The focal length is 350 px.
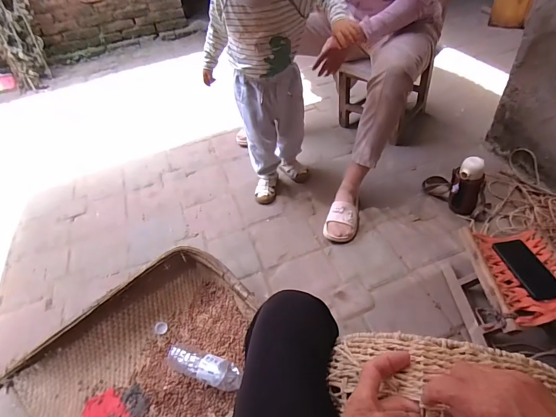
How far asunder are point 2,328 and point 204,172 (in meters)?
0.87

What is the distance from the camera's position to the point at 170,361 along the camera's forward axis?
35.25 inches

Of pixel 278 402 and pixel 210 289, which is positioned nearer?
pixel 278 402

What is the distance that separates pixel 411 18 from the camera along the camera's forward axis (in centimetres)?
109.5

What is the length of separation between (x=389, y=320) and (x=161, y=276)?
653mm

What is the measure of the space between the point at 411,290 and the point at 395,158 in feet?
2.05

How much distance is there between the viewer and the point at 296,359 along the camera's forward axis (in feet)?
1.44

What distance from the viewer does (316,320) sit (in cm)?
47.4

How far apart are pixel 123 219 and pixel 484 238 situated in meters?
1.24

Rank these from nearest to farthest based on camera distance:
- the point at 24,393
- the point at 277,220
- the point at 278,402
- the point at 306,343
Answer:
1. the point at 278,402
2. the point at 306,343
3. the point at 24,393
4. the point at 277,220

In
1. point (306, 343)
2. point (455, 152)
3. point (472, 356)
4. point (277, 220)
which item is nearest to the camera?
point (472, 356)

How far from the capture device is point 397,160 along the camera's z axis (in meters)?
1.43

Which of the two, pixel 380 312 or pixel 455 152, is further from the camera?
pixel 455 152

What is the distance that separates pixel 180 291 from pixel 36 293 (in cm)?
53.5

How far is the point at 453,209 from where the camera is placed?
3.925ft

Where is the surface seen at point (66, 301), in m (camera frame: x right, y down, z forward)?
(-0.676, 0.298, 1.148)

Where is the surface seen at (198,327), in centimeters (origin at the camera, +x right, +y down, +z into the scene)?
(-21.9, 33.1, 97.8)

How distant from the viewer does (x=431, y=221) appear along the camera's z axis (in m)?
1.17

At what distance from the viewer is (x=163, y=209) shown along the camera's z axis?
1.39 metres

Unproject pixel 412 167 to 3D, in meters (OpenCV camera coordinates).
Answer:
(0.547, -0.166, 1.378)

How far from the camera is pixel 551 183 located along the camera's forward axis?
122.5 cm

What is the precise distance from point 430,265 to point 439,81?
120.2cm

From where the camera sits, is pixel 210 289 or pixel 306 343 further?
pixel 210 289
